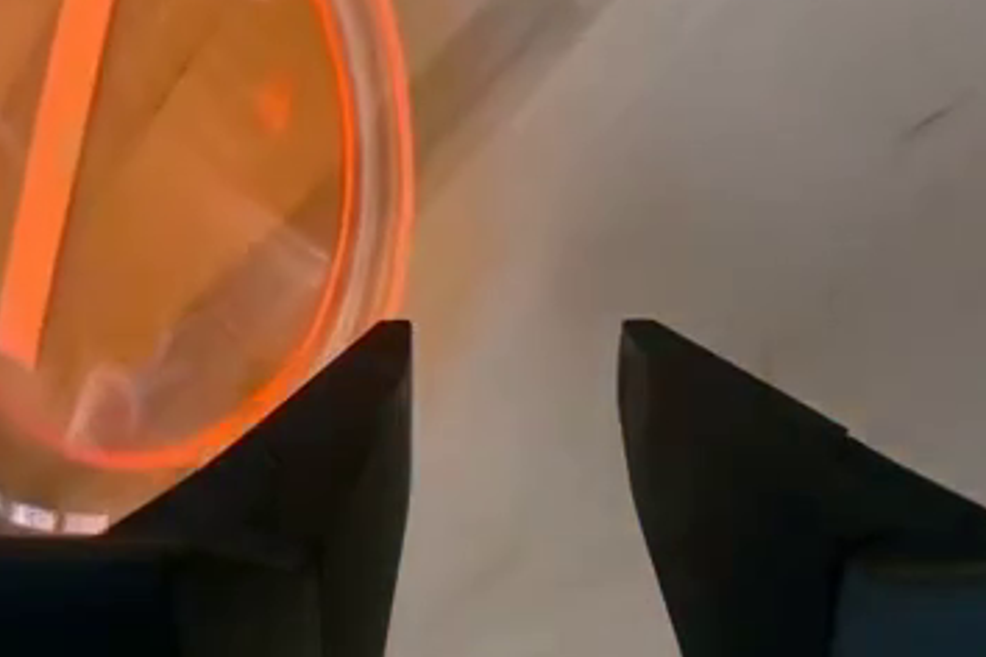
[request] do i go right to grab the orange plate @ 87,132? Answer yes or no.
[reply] no
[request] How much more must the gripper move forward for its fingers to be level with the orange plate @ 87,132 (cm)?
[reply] 6.5 cm
